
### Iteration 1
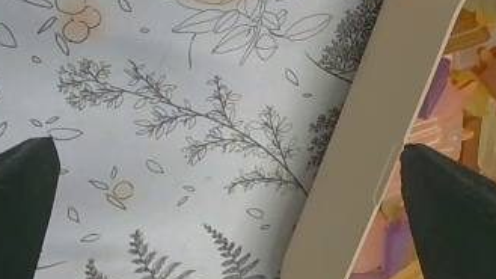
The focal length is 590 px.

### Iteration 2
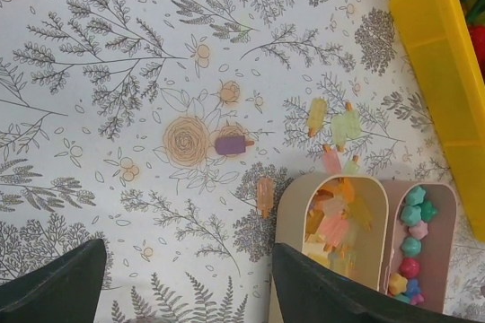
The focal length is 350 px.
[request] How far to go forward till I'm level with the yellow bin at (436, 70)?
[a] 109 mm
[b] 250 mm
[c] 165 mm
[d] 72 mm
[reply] [b]
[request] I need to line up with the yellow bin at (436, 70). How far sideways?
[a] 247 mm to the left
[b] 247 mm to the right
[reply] [b]
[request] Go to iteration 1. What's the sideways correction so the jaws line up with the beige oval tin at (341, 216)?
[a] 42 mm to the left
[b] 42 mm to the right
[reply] [b]
